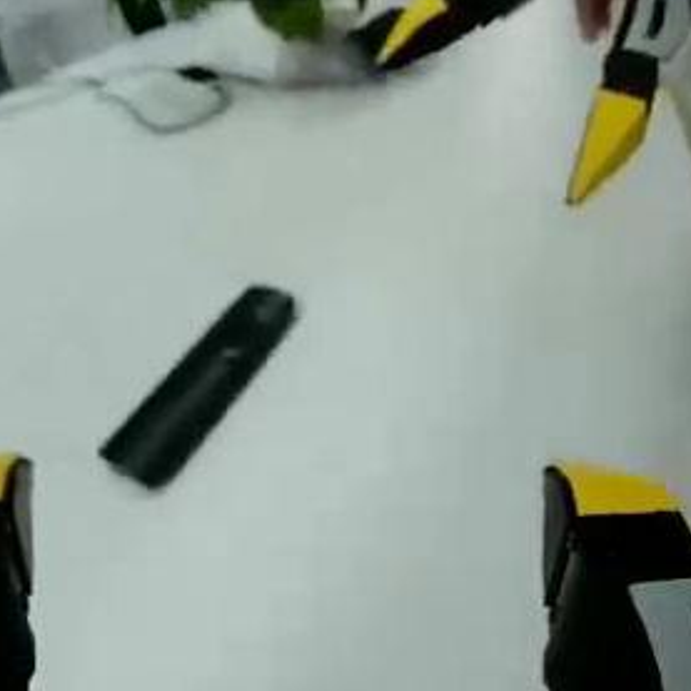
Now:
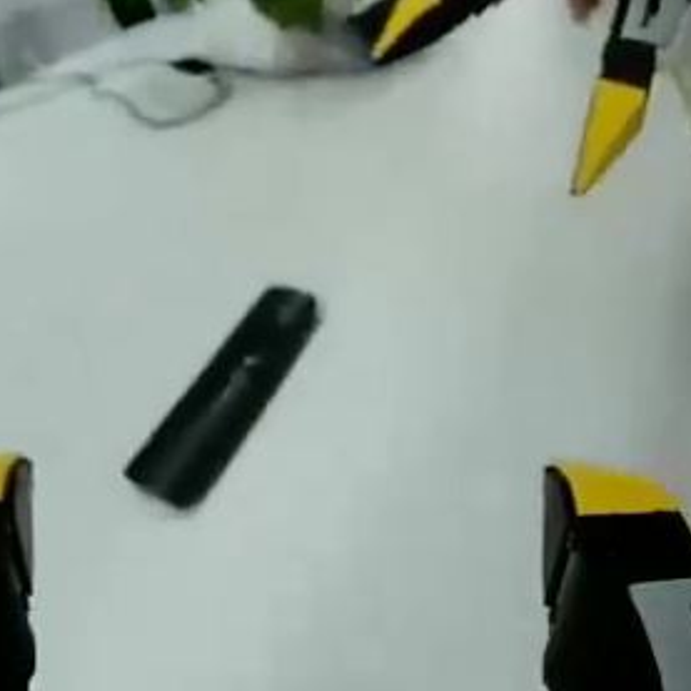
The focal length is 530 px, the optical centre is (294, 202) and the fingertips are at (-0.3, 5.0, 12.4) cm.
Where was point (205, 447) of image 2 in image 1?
[180, 431]
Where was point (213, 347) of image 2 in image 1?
[193, 340]
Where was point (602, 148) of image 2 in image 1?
[600, 159]
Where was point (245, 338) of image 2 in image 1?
[224, 332]
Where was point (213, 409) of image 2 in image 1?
[189, 395]
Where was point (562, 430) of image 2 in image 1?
[549, 433]
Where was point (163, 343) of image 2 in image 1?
[148, 334]
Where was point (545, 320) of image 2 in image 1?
[530, 327]
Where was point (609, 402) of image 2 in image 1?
[593, 409]
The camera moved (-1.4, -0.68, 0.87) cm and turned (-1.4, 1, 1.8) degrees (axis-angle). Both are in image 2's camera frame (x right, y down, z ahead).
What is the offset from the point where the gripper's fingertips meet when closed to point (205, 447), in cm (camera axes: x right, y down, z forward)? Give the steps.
In image 1: (180, 431)
Lens distortion: too large to triangulate
Estimated depth: about 23.5 cm
Right of the camera: about -4.3 cm
Down from the camera: about 11.9 cm
Offset = (right, down, depth) - fingertips = (-4.3, 11.9, 23.5) - (-0.3, 5.0, 12.4) = (-4.0, 6.9, 11.1) cm
If I closed now, would that point be between the fingertips? no
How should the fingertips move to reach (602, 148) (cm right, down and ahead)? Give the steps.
In image 1: (600, 159)
Lens distortion: too large to triangulate
Estimated depth: about 18.1 cm
Right of the camera: about 12.0 cm
Down from the camera: about -2.1 cm
Offset = (right, down, depth) - fingertips = (12.0, -2.1, 18.1) - (-0.3, 5.0, 12.4) = (12.3, -7.1, 5.7) cm
If I closed now, would that point be between the fingertips? no
